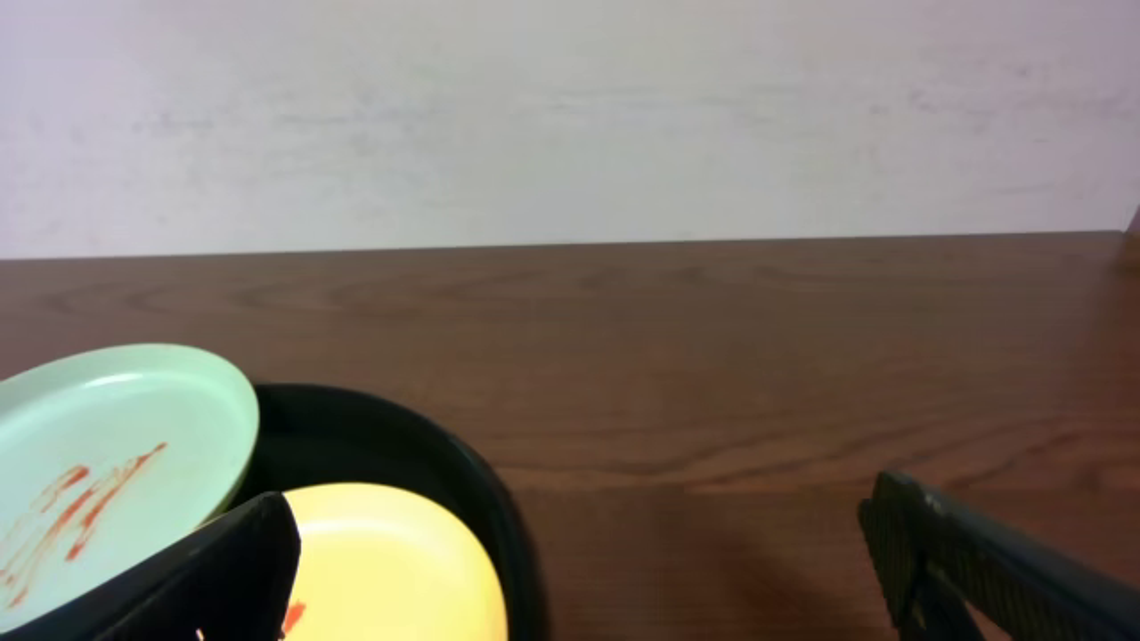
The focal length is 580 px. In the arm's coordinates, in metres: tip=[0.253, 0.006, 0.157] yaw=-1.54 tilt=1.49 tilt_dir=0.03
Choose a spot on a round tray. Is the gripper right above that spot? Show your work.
Round tray: at (339, 435)
Going straight down, the gripper lands: below the picture
Error right in the picture ≈ -0.148 m
Error up in the picture ≈ 0.211 m
Picture right, in the arm's axes = (cos(yaw), sin(yaw)) = (cos(-1.54), sin(-1.54)) = (0.031, -1.000)
Picture up, in the arm's axes = (-sin(yaw), cos(yaw)) = (1.000, 0.031)
Move = error right × picture right + error up × picture up = -0.148 × (0.031, -1.000) + 0.211 × (1.000, 0.031) = (0.206, 0.155) m
Target = tip + move = (0.253, 0.006) + (0.206, 0.155) = (0.459, 0.161) m
Distance to move = √(0.206² + 0.155²) = 0.258 m
Lined up (within 0.02 m)? 0.258 ≥ 0.02, so no
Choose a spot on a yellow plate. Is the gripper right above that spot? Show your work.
Yellow plate: at (398, 581)
Going straight down, the gripper lands: below the picture
Error right in the picture ≈ -0.083 m
Error up in the picture ≈ 0.106 m
Picture right, in the arm's axes = (cos(yaw), sin(yaw)) = (cos(-1.54), sin(-1.54)) = (0.031, -1.000)
Picture up, in the arm's axes = (-sin(yaw), cos(yaw)) = (1.000, 0.031)
Move = error right × picture right + error up × picture up = -0.083 × (0.031, -1.000) + 0.106 × (1.000, 0.031) = (0.103, 0.086) m
Target = tip + move = (0.253, 0.006) + (0.103, 0.086) = (0.356, 0.092) m
Distance to move = √(0.103² + 0.086²) = 0.134 m
Lined up (within 0.02 m)? 0.134 ≥ 0.02, so no
